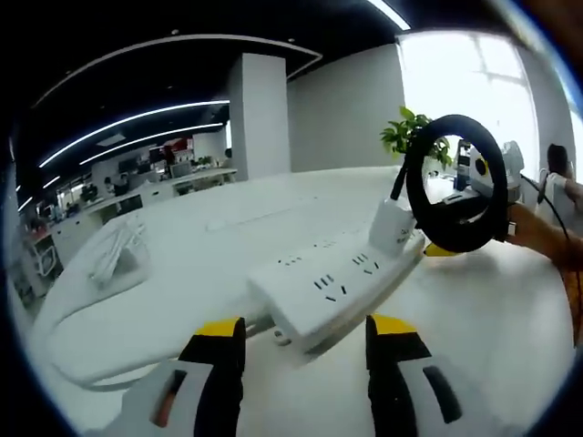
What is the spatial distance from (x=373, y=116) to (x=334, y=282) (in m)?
2.69

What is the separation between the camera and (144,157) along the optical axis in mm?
3375

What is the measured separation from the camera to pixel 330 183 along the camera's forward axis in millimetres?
716

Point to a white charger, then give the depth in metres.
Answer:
(393, 228), 0.161 metres

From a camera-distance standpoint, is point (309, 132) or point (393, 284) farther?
point (309, 132)

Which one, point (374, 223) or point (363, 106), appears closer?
point (374, 223)

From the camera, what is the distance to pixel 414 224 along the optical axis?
0.16 m

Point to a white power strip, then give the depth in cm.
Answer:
[332, 291], 13.4 cm

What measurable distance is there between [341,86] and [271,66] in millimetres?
1102

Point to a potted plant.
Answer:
[410, 132]

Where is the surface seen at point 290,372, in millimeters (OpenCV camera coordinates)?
(-7, 93, 101)

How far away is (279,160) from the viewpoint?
8.916 feet

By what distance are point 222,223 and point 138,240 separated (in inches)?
7.83

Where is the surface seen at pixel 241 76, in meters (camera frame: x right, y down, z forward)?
(-0.821, -2.119, 1.951)

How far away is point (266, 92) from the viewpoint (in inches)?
87.08

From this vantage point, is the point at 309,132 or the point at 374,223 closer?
the point at 374,223

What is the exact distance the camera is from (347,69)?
2072 mm

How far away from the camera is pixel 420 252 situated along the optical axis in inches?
8.76

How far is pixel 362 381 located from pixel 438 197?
0.61 meters

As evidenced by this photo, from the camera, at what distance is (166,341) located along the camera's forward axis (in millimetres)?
112

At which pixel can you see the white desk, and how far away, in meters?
(182, 272), 0.210 meters
